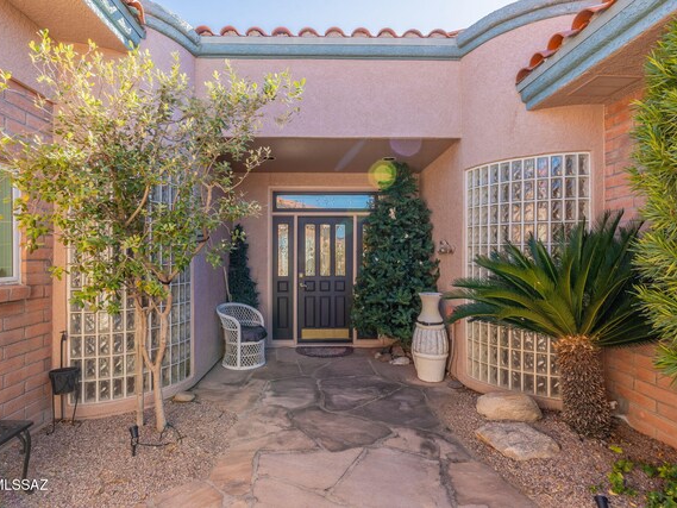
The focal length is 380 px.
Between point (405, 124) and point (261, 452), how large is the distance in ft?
12.8

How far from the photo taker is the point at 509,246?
3.39 m

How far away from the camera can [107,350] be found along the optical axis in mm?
3542

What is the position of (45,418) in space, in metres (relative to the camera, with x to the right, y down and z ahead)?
(-2.64, 1.48, 3.29)

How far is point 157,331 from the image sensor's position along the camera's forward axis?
386 cm

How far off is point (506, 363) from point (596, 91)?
2.76 metres

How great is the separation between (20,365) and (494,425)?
4020 mm

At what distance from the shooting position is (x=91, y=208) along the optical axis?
99.1 inches

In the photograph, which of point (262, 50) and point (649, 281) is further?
point (262, 50)

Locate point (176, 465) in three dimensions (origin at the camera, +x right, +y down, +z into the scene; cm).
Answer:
(-118, 155, 270)

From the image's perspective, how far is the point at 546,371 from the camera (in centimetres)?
387

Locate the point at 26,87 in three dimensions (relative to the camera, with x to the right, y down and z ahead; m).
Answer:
(-2.61, -1.40, 3.05)

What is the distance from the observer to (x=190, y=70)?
14.5ft

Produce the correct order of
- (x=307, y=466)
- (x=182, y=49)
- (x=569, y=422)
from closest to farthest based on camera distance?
(x=307, y=466) < (x=569, y=422) < (x=182, y=49)

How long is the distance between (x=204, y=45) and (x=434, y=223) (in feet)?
12.7

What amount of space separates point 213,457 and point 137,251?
166 centimetres

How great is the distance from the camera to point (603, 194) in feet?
12.4

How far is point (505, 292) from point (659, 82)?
1.64 metres

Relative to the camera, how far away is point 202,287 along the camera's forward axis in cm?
470

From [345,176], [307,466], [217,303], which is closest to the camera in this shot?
[307,466]

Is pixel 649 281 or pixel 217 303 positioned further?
pixel 217 303

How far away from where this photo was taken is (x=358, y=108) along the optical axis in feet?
15.3

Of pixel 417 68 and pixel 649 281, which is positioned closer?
pixel 649 281
